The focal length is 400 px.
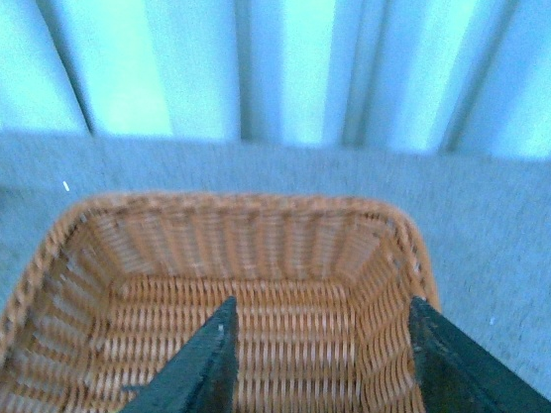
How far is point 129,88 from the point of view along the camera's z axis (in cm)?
40.8

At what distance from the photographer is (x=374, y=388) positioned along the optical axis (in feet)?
0.75

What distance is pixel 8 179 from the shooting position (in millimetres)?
394

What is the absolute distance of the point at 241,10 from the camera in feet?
1.17

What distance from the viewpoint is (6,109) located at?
1.404 feet

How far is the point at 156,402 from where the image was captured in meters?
0.07

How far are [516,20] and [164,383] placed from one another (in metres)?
0.43

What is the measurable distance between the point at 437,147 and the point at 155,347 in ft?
1.15

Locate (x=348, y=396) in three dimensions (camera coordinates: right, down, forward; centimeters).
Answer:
(4.5, 11.7, 23.7)

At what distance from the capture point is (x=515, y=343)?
0.27 m

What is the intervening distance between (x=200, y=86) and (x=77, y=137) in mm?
161

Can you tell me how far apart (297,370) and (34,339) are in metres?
0.15

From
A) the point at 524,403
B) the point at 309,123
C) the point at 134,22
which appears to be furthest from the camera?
the point at 309,123

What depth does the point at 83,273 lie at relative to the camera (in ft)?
0.87

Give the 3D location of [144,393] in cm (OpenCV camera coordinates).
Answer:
(-2.3, 3.2, 6.7)

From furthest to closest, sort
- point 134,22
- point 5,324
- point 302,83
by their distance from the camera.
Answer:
point 302,83 → point 134,22 → point 5,324

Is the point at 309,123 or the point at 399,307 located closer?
the point at 399,307

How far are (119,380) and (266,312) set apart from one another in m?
0.10

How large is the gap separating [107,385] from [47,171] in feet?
0.83

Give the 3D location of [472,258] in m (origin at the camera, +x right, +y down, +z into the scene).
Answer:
(0.166, 0.044, 0.326)

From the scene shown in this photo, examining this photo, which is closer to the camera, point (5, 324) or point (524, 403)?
point (524, 403)

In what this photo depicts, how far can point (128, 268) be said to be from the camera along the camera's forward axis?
0.959 feet

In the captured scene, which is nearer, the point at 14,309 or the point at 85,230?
the point at 14,309
